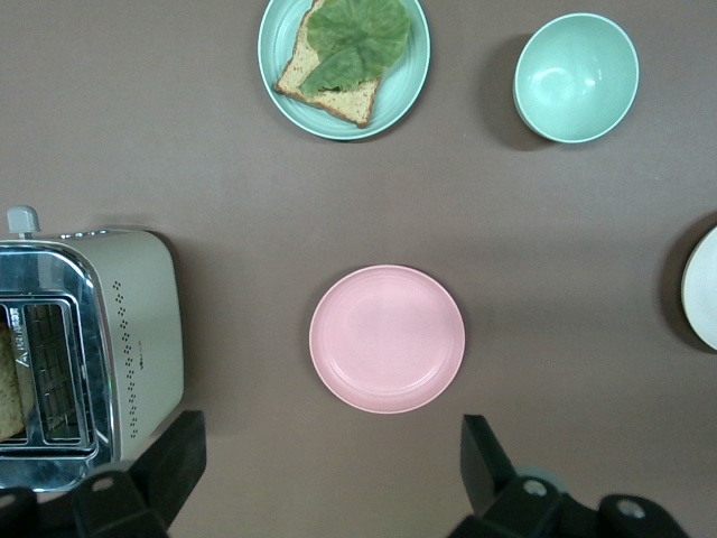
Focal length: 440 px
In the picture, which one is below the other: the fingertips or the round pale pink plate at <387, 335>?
The fingertips
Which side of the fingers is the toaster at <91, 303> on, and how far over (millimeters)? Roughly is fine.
238 millimetres to the left
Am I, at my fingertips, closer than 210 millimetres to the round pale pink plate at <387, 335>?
No
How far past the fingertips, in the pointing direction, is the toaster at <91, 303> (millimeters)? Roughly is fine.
Approximately 233 millimetres
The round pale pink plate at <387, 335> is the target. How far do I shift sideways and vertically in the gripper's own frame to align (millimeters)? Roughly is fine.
43 millimetres to the right, 55 millimetres down
